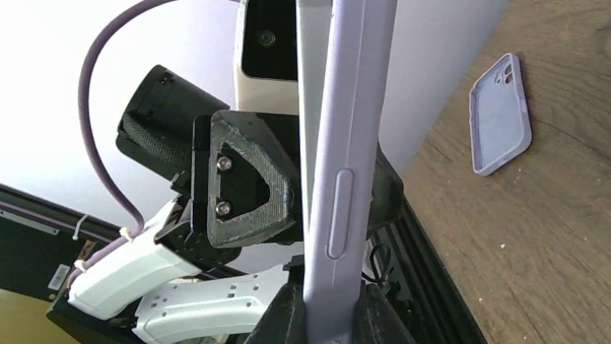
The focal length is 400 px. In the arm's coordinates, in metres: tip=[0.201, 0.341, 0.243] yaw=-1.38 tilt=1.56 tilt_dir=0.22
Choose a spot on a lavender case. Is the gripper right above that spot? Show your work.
Lavender case: at (350, 124)
Going straight down, the gripper lands: below the image
Gap right in the image ≈ 0.044 m
Gap up in the image ≈ -0.004 m
Image right, in the arm's axes = (cos(yaw), sin(yaw)) = (cos(-1.38), sin(-1.38)) = (0.190, -0.982)
Image up, in the arm's axes = (-sin(yaw), cos(yaw)) = (0.982, 0.190)
Move = gap right * image right + gap up * image up = 0.044 * (0.190, -0.982) + (-0.004) * (0.982, 0.190) = (0.004, -0.044) m
Goal = tip + move = (0.201, 0.341) + (0.004, -0.044) = (0.205, 0.297) m
Distance to move = sqrt(0.004^2 + (-0.044)^2) = 0.044 m
Lined up (within 0.02 m)? 0.044 >= 0.02, so no
